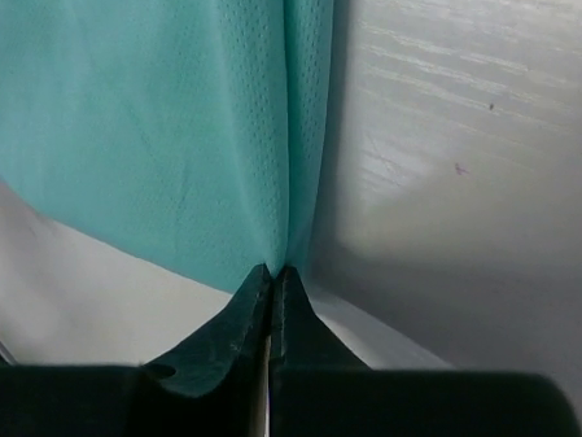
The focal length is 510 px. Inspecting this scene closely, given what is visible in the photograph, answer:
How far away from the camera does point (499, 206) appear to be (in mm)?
103

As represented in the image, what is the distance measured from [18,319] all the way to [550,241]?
0.460 m

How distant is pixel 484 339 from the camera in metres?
0.118

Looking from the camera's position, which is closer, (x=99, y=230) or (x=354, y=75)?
(x=354, y=75)

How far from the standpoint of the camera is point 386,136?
11.6 centimetres

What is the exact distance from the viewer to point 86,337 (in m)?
0.329

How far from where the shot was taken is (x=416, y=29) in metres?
0.101

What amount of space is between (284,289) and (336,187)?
3.0 centimetres

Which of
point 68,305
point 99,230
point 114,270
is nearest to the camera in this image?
point 99,230

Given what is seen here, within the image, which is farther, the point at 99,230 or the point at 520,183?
the point at 99,230

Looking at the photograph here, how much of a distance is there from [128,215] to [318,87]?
0.092 meters

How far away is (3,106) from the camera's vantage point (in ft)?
0.659

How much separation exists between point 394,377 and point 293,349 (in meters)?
0.053

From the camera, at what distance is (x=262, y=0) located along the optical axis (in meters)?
0.113

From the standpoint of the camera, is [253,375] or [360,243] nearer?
[253,375]

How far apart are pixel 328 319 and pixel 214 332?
6.6cm

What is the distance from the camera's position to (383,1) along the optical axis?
10.4cm

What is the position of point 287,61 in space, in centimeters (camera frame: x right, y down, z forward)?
(-0.1, -3.7, 11.9)

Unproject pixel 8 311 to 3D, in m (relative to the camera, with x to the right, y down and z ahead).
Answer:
(-0.259, 0.085, 0.465)

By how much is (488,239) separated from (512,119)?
26mm

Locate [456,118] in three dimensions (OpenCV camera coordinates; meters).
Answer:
(0.034, -0.020, 0.102)

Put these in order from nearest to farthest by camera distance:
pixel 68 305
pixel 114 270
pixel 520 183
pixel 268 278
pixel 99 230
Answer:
pixel 520 183 < pixel 268 278 < pixel 99 230 < pixel 114 270 < pixel 68 305

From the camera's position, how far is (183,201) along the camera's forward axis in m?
0.159
